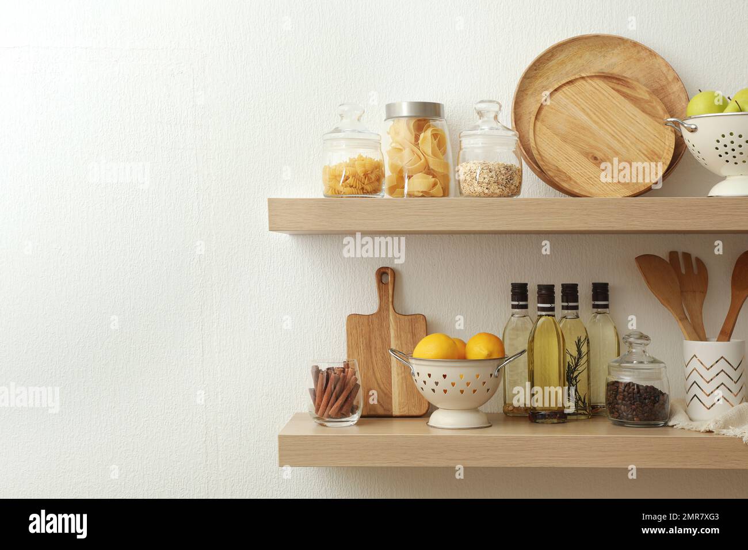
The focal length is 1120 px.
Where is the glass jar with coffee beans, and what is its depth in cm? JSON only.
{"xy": [637, 386], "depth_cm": 202.1}
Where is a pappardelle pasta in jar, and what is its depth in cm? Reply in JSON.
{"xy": [418, 151], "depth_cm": 204.0}
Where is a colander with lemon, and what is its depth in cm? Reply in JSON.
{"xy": [457, 375], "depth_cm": 199.6}
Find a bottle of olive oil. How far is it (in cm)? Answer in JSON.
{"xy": [546, 361], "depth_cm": 207.6}
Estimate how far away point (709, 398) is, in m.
2.016
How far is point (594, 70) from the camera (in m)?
2.132
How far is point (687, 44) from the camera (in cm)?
215.3
